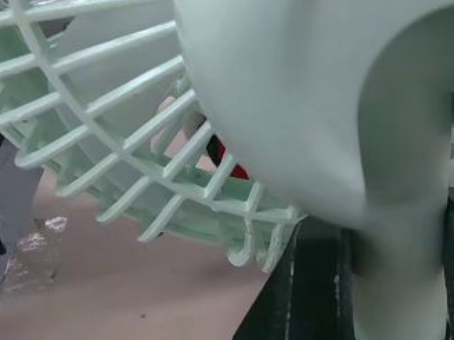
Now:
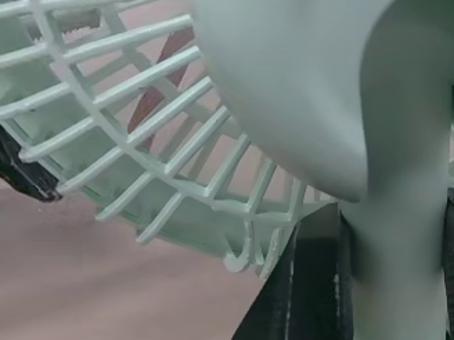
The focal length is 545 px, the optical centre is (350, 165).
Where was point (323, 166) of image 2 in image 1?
moved
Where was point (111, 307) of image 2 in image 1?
hidden
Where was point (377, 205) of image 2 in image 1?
moved
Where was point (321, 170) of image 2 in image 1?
moved
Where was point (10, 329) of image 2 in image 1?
[205, 328]
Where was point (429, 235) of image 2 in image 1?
moved
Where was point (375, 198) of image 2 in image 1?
moved
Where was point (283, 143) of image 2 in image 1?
moved
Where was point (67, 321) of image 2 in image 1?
hidden
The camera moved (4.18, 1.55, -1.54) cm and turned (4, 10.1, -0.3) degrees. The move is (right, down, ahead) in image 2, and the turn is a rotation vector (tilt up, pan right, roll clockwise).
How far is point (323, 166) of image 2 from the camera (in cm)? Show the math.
Match in image 1: it moved, so can't triangulate
Depth ≈ 6.1 cm
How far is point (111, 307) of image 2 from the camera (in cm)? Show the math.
Match in image 1: hidden, so can't triangulate
Depth ≈ 23.6 cm
